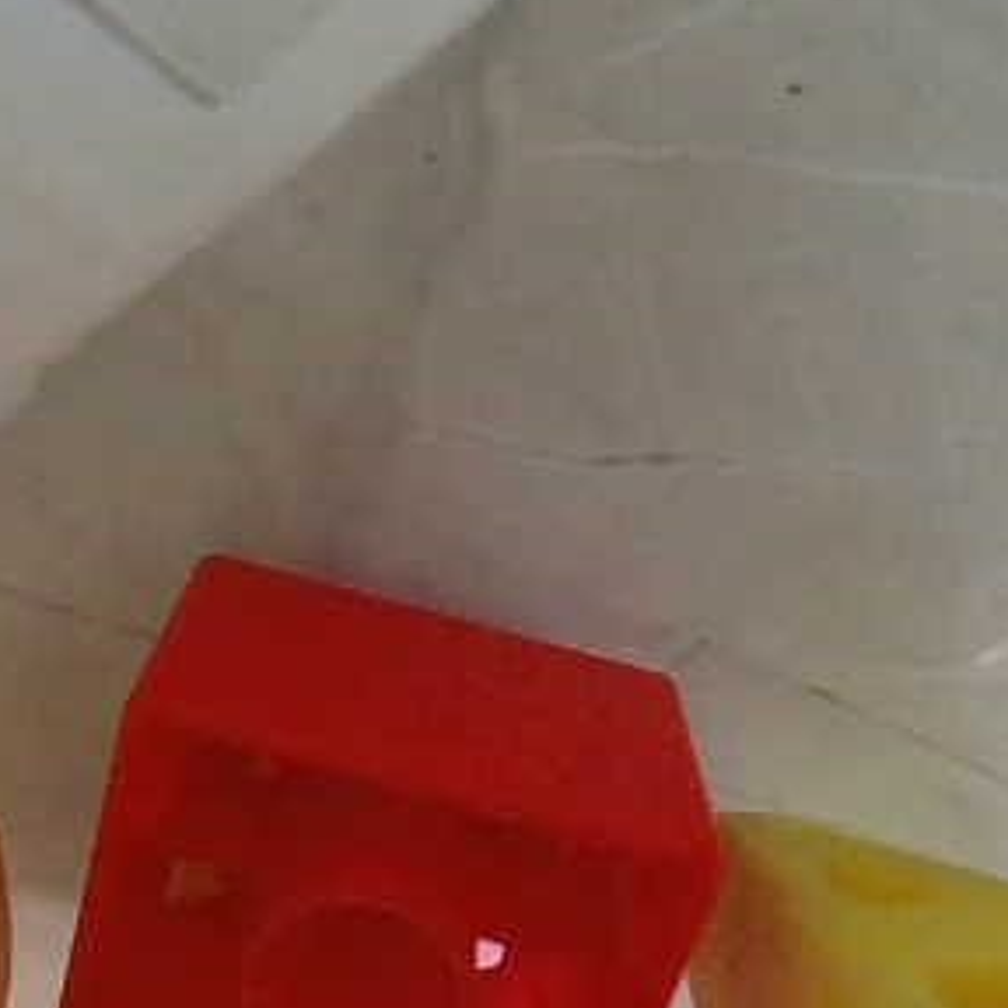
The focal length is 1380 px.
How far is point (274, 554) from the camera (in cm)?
9.3
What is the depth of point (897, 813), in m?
0.09
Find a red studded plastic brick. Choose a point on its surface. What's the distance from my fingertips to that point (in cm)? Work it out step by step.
Where the fingertips would meet: at (344, 888), depth ≈ 9.3 cm
Red studded plastic brick: at (404, 873), depth ≈ 7.2 cm
Ahead = object depth − fingertip depth = 7.2 − 9.3 = -2.1 cm
Right of the fingertips ≈ 0.3 cm
Down from the fingertips ≈ -0.9 cm
Straight-line distance = √(ahead² + right² + down²) = √((-2.1)² + 0.3² + (-0.9)²) = 2.3 cm
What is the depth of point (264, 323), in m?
0.09
